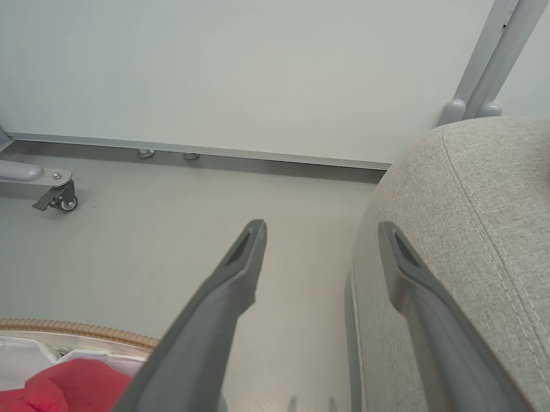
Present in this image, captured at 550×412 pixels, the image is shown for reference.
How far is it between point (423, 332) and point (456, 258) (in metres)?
0.13

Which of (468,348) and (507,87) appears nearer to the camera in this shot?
(468,348)

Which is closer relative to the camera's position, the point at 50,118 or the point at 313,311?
the point at 313,311

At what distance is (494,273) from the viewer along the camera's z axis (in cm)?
14.8

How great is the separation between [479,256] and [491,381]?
139 millimetres

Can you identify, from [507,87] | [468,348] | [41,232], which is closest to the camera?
[468,348]

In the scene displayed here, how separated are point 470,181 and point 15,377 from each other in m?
0.51

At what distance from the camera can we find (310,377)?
39.7 centimetres

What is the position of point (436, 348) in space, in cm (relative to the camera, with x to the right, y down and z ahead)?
(3.7, 3.2, 5.9)

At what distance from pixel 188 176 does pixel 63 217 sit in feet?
0.85

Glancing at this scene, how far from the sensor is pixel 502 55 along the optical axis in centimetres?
41.3

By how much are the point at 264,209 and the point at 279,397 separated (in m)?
0.35

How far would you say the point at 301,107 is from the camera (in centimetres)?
53.9

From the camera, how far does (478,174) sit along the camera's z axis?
0.19 meters

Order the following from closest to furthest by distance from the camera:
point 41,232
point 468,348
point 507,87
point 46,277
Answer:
point 468,348
point 507,87
point 46,277
point 41,232

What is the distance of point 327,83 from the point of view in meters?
0.50

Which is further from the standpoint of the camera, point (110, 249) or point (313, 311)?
point (110, 249)

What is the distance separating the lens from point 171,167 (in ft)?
2.37

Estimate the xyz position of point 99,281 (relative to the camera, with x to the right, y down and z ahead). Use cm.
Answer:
(-30.2, 13.1, 51.9)

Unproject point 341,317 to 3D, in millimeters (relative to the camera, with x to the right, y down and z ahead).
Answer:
(110, 185, 453)

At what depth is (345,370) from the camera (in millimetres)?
400

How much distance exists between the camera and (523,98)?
454mm

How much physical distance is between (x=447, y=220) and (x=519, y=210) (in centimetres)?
4.4
